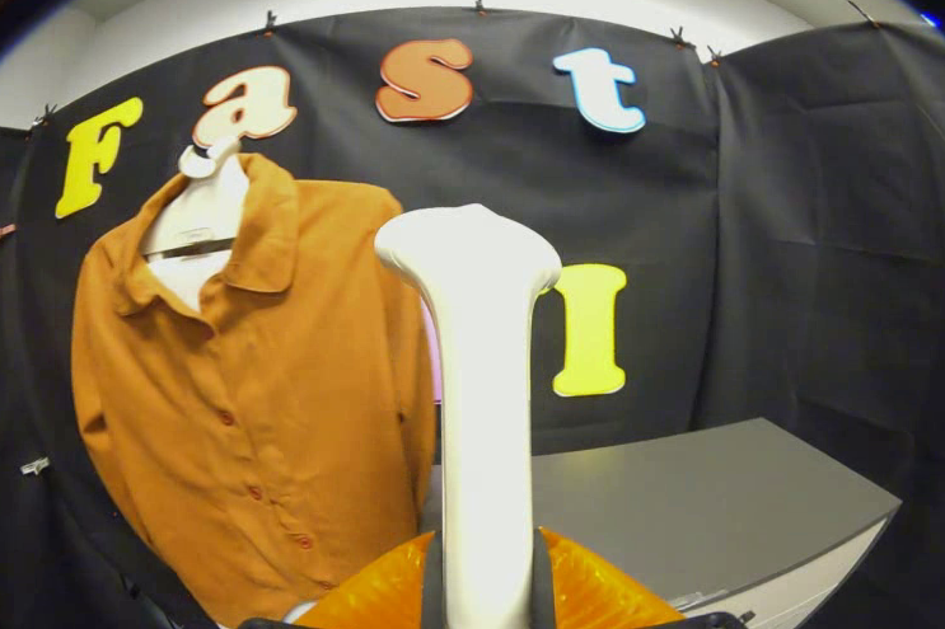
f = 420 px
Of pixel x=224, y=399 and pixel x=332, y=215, pixel x=332, y=215 is higher.
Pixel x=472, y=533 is 20.9 centimetres above the tabletop.
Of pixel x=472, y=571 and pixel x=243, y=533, pixel x=243, y=533 is lower.
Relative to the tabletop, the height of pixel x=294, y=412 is 15.6 centimetres.
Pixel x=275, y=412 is 15.8 centimetres above the tabletop.
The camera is 30.0 centimetres above the tabletop.
